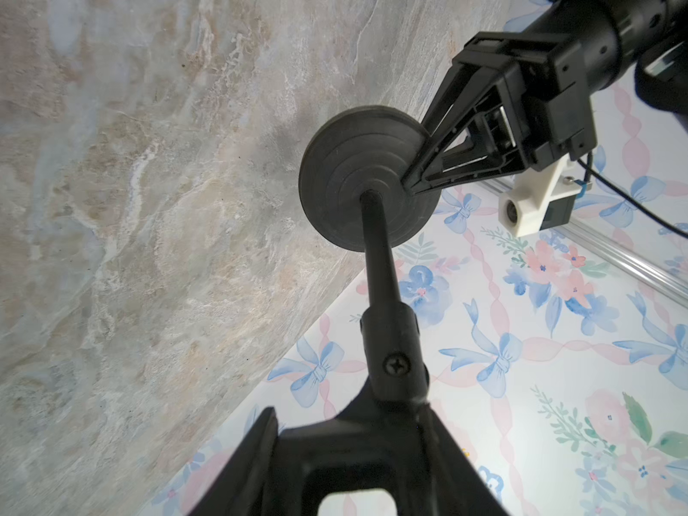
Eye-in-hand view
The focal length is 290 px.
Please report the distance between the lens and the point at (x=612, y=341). ~633 mm.
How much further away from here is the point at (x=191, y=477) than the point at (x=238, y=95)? ~355 mm.
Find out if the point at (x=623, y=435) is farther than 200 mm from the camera Yep.
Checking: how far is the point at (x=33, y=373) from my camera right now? ~237 mm.
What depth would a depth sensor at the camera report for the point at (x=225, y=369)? ~478 mm.
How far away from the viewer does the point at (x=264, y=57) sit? ~227 mm.
